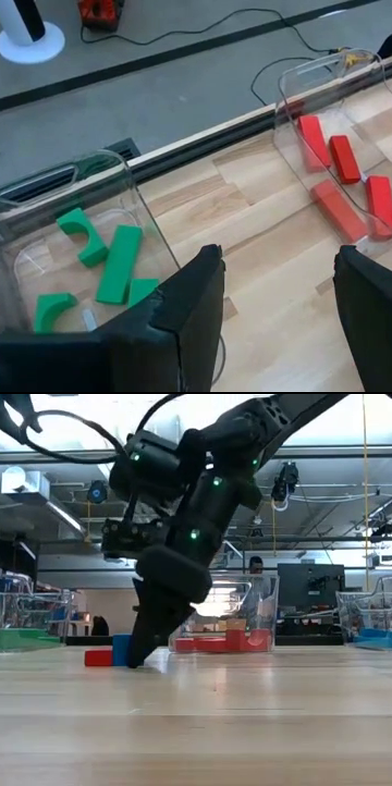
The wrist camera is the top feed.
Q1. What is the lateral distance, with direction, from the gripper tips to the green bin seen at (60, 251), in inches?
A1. Left by 9.1 in.

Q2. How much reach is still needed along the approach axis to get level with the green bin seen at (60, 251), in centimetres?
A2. Approx. 27.0 cm.

